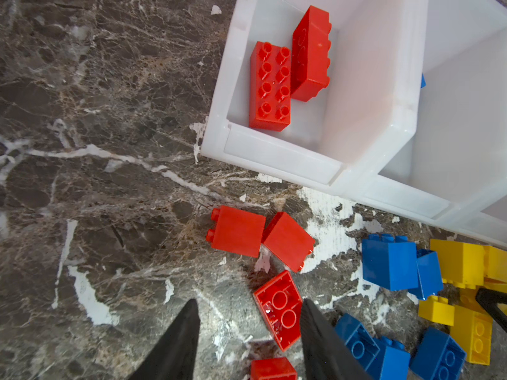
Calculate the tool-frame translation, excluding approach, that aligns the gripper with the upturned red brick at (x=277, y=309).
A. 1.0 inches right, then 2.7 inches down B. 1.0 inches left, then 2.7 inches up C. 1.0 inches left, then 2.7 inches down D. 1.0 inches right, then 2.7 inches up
A. 1.0 inches right, then 2.7 inches down
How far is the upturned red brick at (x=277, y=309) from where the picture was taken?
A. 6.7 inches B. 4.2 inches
A. 6.7 inches
